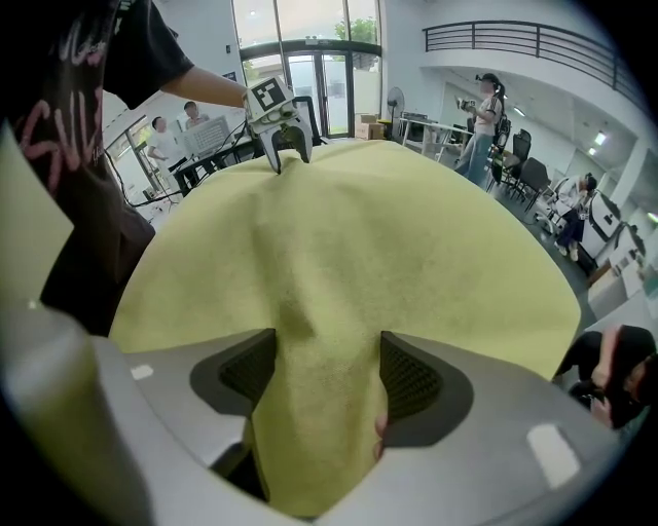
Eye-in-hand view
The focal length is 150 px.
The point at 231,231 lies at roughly 23.3 centimeters from the camera.
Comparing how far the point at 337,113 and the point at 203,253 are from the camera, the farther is the point at 337,113.
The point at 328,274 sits 16.8 centimeters from the camera.
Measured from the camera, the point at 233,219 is 25.1 centimeters away.
